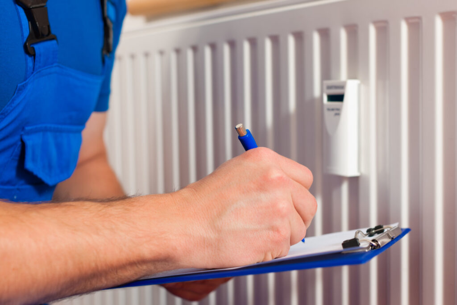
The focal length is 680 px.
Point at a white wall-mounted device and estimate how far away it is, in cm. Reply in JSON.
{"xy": [341, 127], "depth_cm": 73.3}
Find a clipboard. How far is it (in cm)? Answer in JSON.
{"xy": [345, 255], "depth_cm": 55.7}
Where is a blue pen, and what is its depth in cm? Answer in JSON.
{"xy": [247, 140], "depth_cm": 65.6}
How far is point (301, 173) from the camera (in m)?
0.643
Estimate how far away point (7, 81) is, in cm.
71.8
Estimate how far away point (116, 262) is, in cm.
58.4
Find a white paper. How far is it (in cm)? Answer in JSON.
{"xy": [293, 252], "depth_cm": 63.4}
